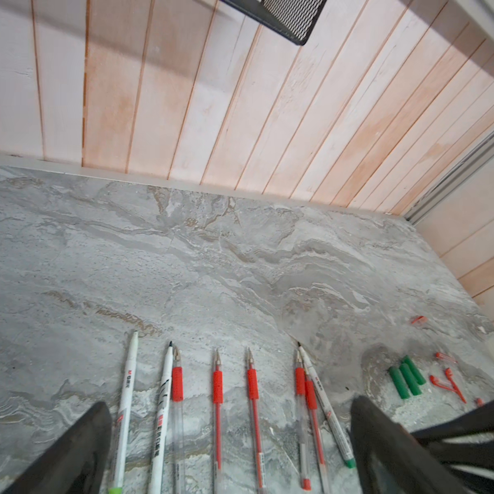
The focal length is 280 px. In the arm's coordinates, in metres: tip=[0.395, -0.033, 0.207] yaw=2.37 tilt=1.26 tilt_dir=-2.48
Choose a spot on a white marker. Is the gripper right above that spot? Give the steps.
White marker: pixel (162, 405)
Where the gripper would land: (142, 483)
Offset right in the picture ≈ 0.006 m
Offset up in the picture ≈ 0.053 m
Picture right, in the arm's axes = (cos(yaw), sin(yaw)) = (cos(2.37), sin(2.37)) = (-0.717, 0.697)
Picture up, in the arm's axes = (-sin(yaw), cos(yaw)) = (-0.697, -0.717)
Move = offset right × picture right + offset up × picture up = 0.006 × (-0.717, 0.697) + 0.053 × (-0.697, -0.717) = (-0.041, -0.034) m
Target = tip + move = (0.395, -0.033) + (-0.041, -0.034) = (0.354, -0.067) m
Distance to move = √((-0.041)² + (-0.034)²) = 0.053 m
Lined up (within 0.02 m)? 0.053 ≥ 0.02, so no
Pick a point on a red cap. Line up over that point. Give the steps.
Red cap: pixel (176, 369)
Where the gripper would land: (142, 483)
Offset right in the picture ≈ 0.015 m
Offset up in the picture ≈ 0.085 m
Picture right, in the arm's axes = (cos(yaw), sin(yaw)) = (cos(2.37), sin(2.37)) = (-0.717, 0.697)
Picture up, in the arm's axes = (-sin(yaw), cos(yaw)) = (-0.697, -0.717)
Move = offset right × picture right + offset up × picture up = 0.015 × (-0.717, 0.697) + 0.085 × (-0.697, -0.717) = (-0.070, -0.050) m
Target = tip + move = (0.395, -0.033) + (-0.070, -0.050) = (0.325, -0.083) m
Distance to move = √((-0.070)² + (-0.050)²) = 0.086 m
Lined up already (within 0.02 m)? 0.086 ≥ 0.02, so no
